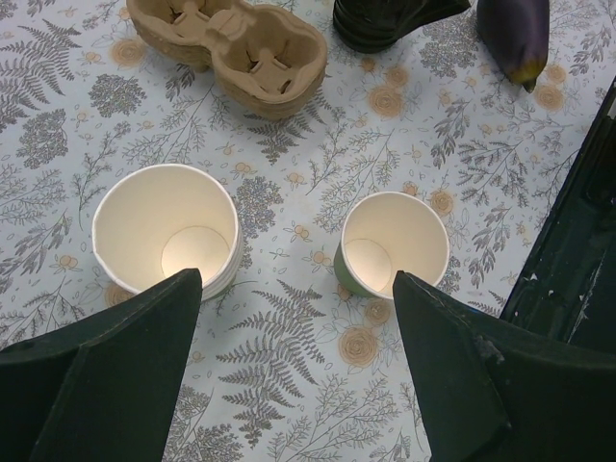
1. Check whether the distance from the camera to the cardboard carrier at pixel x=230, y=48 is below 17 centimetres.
no
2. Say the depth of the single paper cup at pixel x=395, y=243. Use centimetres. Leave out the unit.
38.0
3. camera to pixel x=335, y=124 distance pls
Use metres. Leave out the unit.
0.445
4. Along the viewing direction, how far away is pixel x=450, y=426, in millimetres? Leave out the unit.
94
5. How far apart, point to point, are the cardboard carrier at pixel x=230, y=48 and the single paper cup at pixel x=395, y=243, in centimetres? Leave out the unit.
26.0
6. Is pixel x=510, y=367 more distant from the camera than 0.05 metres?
yes
